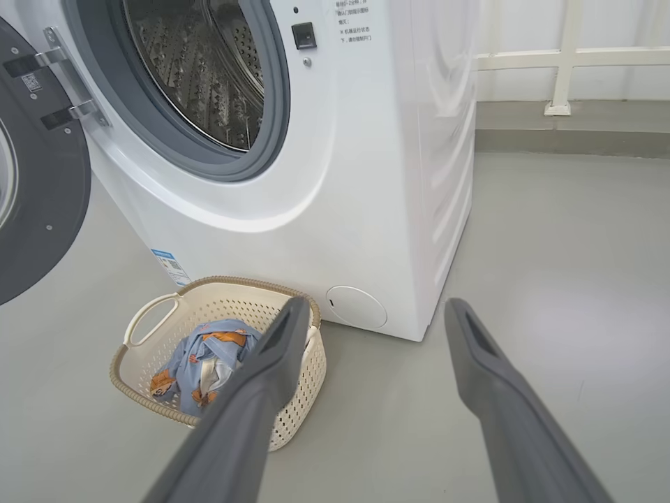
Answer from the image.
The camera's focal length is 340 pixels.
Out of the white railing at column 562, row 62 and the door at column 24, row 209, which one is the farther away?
The white railing
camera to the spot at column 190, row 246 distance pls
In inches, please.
25.7 inches
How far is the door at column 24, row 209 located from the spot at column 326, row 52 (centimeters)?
48.5 centimeters
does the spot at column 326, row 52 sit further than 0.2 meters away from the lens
Yes
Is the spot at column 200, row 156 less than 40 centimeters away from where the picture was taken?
No
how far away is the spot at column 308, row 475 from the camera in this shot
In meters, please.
0.450 meters
